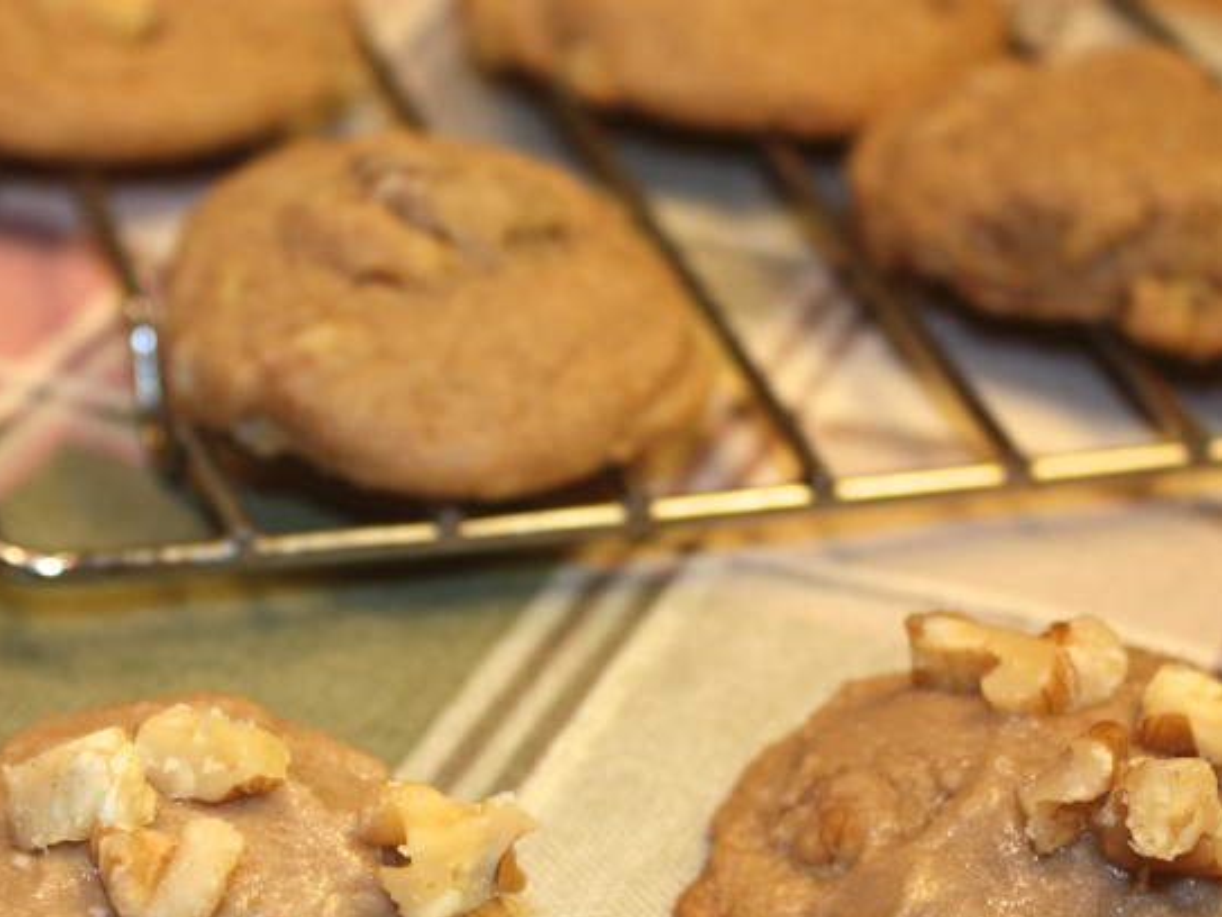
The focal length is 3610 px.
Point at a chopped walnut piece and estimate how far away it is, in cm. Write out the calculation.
Pixel: (1018, 661)
Endpoints: (910, 650), (1124, 673)
Size in pixels = √((1124 − 910)² + (673 − 650)²) = 215 px
Physical size ≈ 1.9 cm
Distance from the camera = focal length × physical size / size in pixels = 3610 × 1.9 / 215 = 31.9 cm
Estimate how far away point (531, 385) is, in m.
0.353
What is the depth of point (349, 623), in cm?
35.1
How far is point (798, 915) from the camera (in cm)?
30.7
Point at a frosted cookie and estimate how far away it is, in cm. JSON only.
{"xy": [1070, 911], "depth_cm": 29.6}
